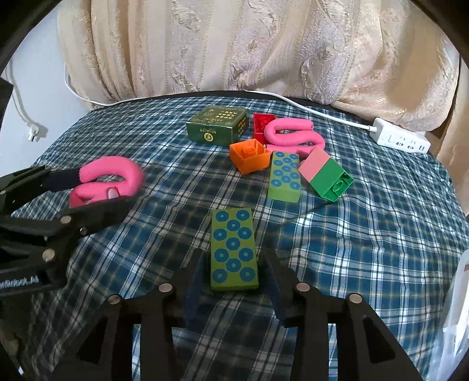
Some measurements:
**In this gripper camera view, is the green dotted block at pixel (233,258) too wide to fit between fingers that open to 0.7 inches?
(1) No
(2) Yes**
2

**which direction does the green studded block at pixel (331,181) need to be dragged to reach the green dotted block at pixel (233,258), right or left?
(1) right
(2) left**
2

**To drag the green dotted block at pixel (233,258) across to the green studded block at pixel (331,181), does it go up or down in the image?
(1) up
(2) down**
1

